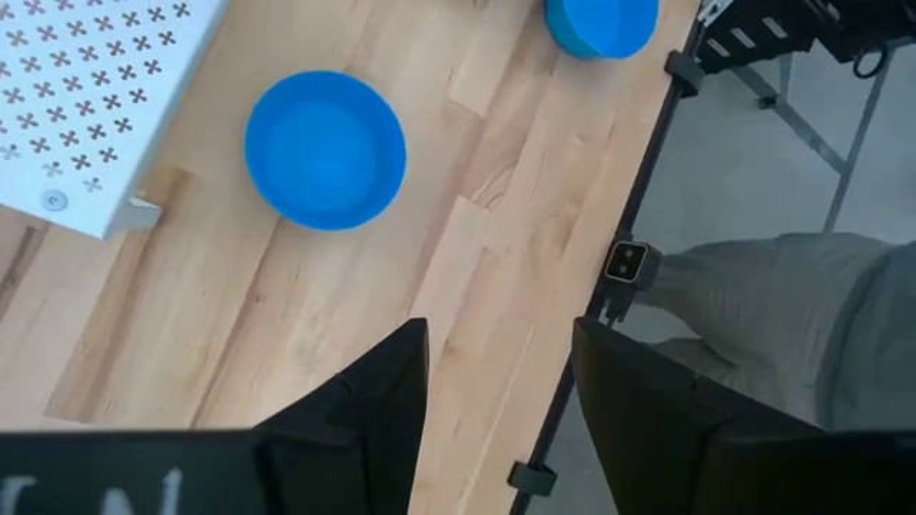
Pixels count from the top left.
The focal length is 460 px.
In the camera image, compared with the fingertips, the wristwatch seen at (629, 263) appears higher.
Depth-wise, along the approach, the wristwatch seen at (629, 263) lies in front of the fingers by 370 mm.
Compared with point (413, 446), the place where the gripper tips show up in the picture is higher.
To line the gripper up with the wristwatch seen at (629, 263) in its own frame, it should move 168 mm right and 116 mm down.
